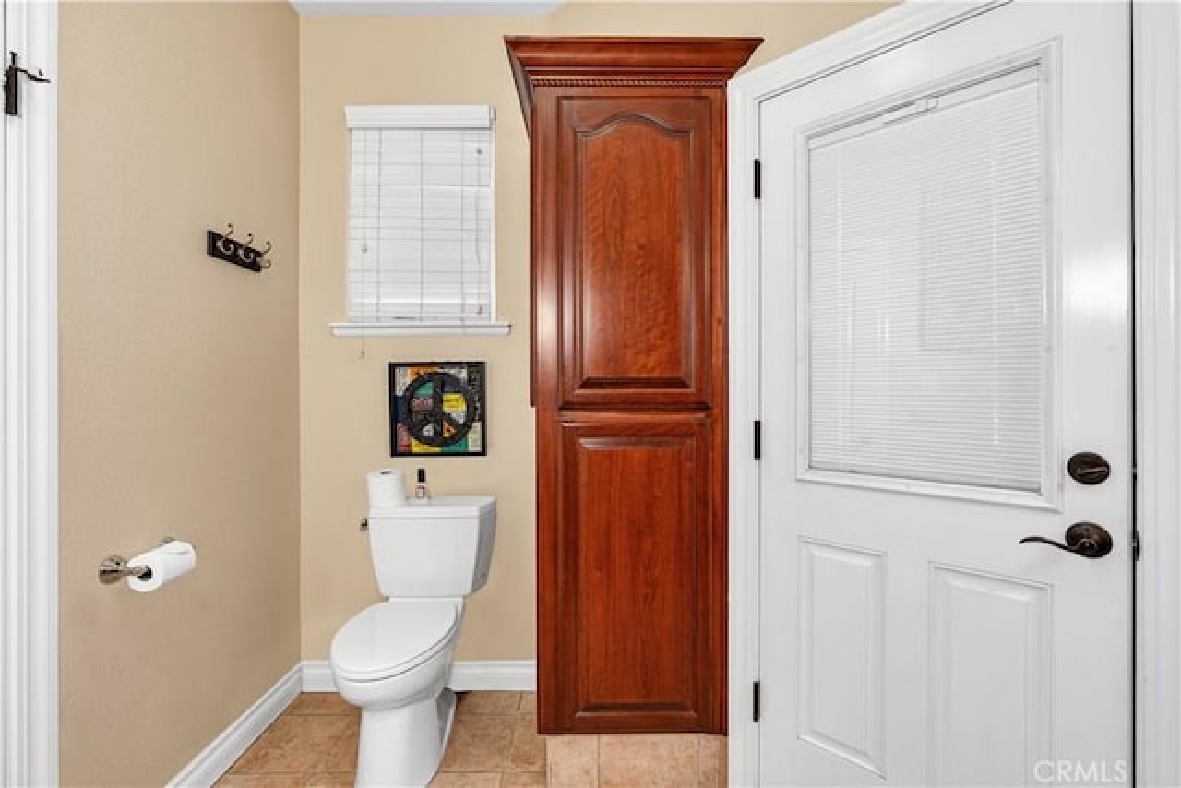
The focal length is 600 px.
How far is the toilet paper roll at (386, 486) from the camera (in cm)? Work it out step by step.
Opposite edges: (386, 468), (386, 508)
Actual size ≈ 13.9 cm
Apparent size = 508 − 468 = 40 px
Distance from the camera = focal length × actual size ÷ apparent size = 600 × 13.9 ÷ 40 = 208.5 cm
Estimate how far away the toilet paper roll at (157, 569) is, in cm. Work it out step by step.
Opposite edges: (126, 582), (195, 550)
Actual size ≈ 18.6 cm
Apparent size = √((195 − 126)² + (582 − 550)²) = 76 px
Distance from the camera = focal length × actual size ÷ apparent size = 600 × 18.6 ÷ 76 = 146.8 cm
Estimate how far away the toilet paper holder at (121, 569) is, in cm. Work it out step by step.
Opposite edges: (99, 564), (174, 540)
Actual size ≈ 18.7 cm
Apparent size = √((174 − 99)² + (564 − 540)²) = 79 px
Distance from the camera = focal length × actual size ÷ apparent size = 600 × 18.7 ÷ 79 = 142.0 cm
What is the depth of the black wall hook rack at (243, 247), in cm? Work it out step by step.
Opposite edges: (205, 236), (271, 259)
Actual size ≈ 22.5 cm
Apparent size = √((271 − 205)² + (259 − 236)²) = 70 px
Distance from the camera = focal length × actual size ÷ apparent size = 600 × 22.5 ÷ 70 = 192.9 cm
